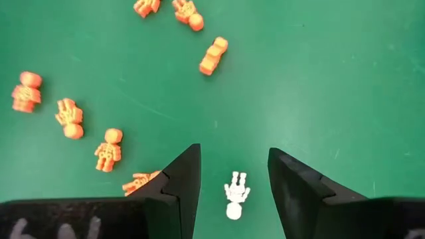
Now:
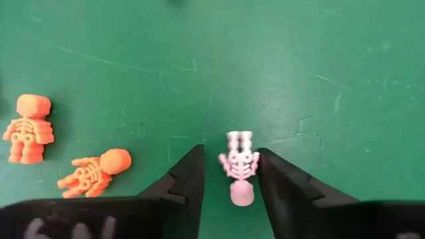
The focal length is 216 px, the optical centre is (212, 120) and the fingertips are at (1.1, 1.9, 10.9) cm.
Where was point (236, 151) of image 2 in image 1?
[235, 184]
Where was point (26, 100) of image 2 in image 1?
[111, 134]
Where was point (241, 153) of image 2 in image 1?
[238, 186]
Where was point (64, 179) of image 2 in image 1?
[126, 185]
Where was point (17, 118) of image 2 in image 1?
[104, 142]
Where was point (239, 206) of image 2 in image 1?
[231, 219]
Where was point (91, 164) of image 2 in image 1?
[144, 178]
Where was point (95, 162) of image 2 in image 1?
[146, 177]
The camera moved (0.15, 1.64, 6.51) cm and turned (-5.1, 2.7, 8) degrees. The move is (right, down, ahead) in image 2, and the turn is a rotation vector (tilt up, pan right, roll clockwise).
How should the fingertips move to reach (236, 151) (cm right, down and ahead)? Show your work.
Match in image 1: (235, 184)
Lens distortion: small
Without the rotation = (235, 184) rotated by (5.1, -2.7, -8) degrees = (232, 160)
Parallax in y = 160 − 151 = 9 px, too small to triangulate
Depth ≈ 10.1 cm
Right of the camera = (x − centre x) × depth ÷ focal length = (236 − 212) × 10.1 ÷ 216 = 1.1 cm
Down from the camera = (y − centre y) × depth ÷ focal length = (151 − 120) × 10.1 ÷ 216 = 1.4 cm
From the fingertips = (right, down, depth) − fingertips = (1.1, 1.4, 10.1) − (1.1, 1.9, 10.9) = (0.0, -0.5, -0.8) cm
Between the fingers? yes
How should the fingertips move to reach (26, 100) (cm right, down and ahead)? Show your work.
Match in image 1: (111, 134)
Lens distortion: small
Without the rotation = (111, 134) rotated by (5.1, -2.7, -8) degrees = (101, 130)
Parallax in x = 101 − 26 = 75 px
Pixels from centre = 101 − 212 = -111 px
Depth = (focal length × move right − pixels from centre × move ahead) ÷ parallax = (216 × 0.15 − (-111) × 6.51) ÷ 75 = (32.4 − (-722.61)) ÷ 75 = 755.01 ÷ 75 = 10.1 cm
Right of the camera ≈ -8.9 cm
Down from the camera ≈ -0.9 cm
From the fingertips = (right, down, depth) − fingertips = (-8.9, -0.9, 10.1) − (1.1, 1.9, 10.9) = (-10.0, -2.8, -0.8) cm
Between the fingers? no
